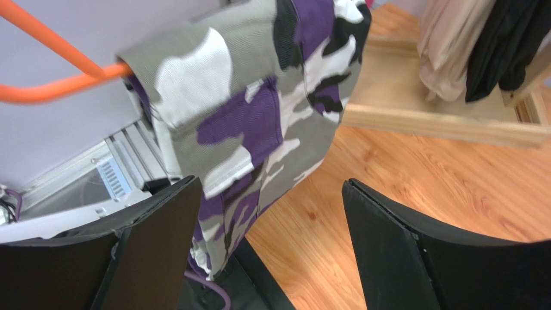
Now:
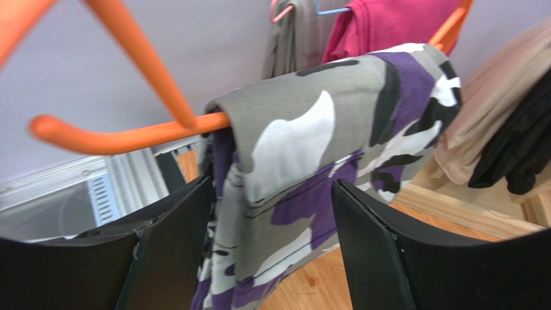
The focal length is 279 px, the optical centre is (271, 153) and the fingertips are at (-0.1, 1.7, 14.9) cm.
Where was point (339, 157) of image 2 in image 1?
[249, 82]
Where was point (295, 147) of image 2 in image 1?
[196, 79]
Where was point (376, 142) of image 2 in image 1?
[288, 65]
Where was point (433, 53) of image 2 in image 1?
out of view
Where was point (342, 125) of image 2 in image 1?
[240, 55]
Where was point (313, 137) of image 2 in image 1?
[212, 69]
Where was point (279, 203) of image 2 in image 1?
[200, 126]
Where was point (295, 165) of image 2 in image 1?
[204, 94]
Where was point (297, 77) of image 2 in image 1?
[190, 23]
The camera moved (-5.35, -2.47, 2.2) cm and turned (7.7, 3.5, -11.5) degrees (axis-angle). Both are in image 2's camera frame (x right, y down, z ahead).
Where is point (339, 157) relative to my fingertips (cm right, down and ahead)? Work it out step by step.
In image 1: (249, 82)
Lens distortion: small
Corrected for the turn = (249, 82) rotated by (-7.7, -3.5, 11.5) degrees = (243, 116)
Shift in x = 243 - 339 = -96 px
Pixels from centre = 243 - 271 = -28 px
Depth = (focal length * move right - pixels from centre * move ahead) / shift = (279 * (-5.35) - (-28) * 2.2) / (-96) = (-1492.65 - (-61.6)) / (-96) = -1431.05 / (-96) = 14.9 cm
Right of the camera = (x - centre x) * depth / focal length = (339 - 271) * 14.9 / 279 = 3.6 cm
Down from the camera = (y - centre y) * depth / focal length = (157 - 153) * 14.9 / 279 = 0.2 cm
Offset = (right, down, depth) - fingertips = (3.6, 0.2, 14.9) - (-0.1, 1.7, 14.9) = (3.7, -1.5, 0.0) cm
Between the fingers? maybe
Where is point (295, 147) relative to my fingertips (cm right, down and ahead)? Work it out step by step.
In image 1: (196, 79)
Lens distortion: small
Corrected for the turn = (196, 79) rotated by (-7.7, -3.5, 11.5) degrees = (192, 102)
Shift in x = 192 - 295 = -103 px
Pixels from centre = 192 - 271 = -79 px
Depth = (focal length * move right - pixels from centre * move ahead) / shift = (279 * (-5.35) - (-79) * 2.2) / (-103) = (-1492.65 - (-173.8)) / (-103) = -1318.85 / (-103) = 12.8 cm
Right of the camera = (x - centre x) * depth / focal length = (295 - 271) * 12.8 / 279 = 1.1 cm
Down from the camera = (y - centre y) * depth / focal length = (147 - 153) * 12.8 / 279 = -0.3 cm
Offset = (right, down, depth) - fingertips = (1.1, -0.3, 12.8) - (-0.1, 1.7, 14.9) = (1.2, -2.0, -2.1) cm
Between the fingers? no
